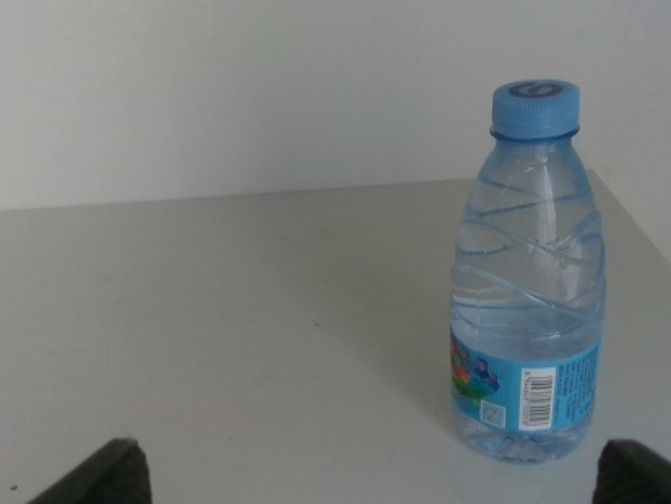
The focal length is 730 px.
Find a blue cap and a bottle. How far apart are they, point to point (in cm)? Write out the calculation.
Blue cap: pixel (535, 103), depth ≈ 26.7 cm
Bottle: pixel (527, 282), depth ≈ 29.9 cm
Difference in the image plane ≈ 6.4 cm
Depth difference = 29.9 - 26.7 = 3.2 cm
Distance = √(difference in the image plane² + depth difference²) = √(6.4² + 3.2²) = 7.2 cm
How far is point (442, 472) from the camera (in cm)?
34.6
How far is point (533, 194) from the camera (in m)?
0.287
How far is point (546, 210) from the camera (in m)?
0.288
